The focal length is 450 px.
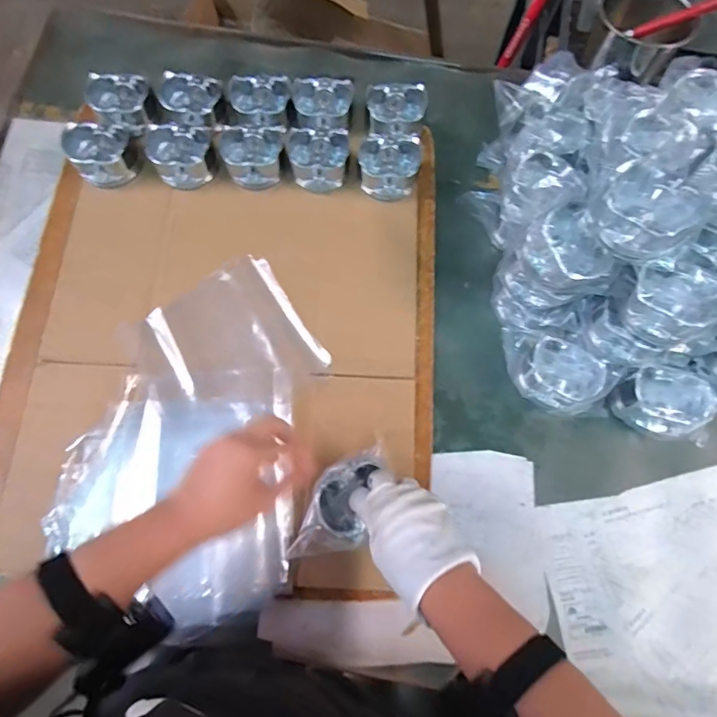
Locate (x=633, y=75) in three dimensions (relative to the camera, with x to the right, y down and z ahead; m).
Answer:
(0.388, -0.400, 0.642)

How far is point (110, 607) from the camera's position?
31.8 centimetres

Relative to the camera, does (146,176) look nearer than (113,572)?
No

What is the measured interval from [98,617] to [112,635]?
3.4 cm

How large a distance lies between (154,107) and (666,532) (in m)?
0.817

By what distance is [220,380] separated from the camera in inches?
21.04

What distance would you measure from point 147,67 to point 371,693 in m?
0.853

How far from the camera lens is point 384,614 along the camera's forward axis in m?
0.482

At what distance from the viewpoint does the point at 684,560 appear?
1.633 feet

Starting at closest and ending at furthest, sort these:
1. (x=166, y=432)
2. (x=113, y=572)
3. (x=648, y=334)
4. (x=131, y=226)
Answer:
(x=113, y=572), (x=648, y=334), (x=166, y=432), (x=131, y=226)

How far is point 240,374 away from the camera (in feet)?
1.758

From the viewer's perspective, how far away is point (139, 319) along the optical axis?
0.560m

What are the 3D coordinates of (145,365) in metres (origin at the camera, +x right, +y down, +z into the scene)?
(-0.257, 0.008, 0.549)

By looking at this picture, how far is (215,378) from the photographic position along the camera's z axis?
53.5 cm

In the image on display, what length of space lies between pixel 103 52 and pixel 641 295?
779 mm

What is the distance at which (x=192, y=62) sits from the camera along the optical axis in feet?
2.202

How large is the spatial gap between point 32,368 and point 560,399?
61.7 cm

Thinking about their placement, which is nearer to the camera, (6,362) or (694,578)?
(694,578)

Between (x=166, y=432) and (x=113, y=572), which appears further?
(x=166, y=432)

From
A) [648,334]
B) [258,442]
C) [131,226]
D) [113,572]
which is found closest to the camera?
[113,572]

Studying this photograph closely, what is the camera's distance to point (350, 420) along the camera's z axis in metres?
0.533

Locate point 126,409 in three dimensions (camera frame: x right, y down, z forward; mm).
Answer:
(-261, 57, 511)

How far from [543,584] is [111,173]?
2.357 ft
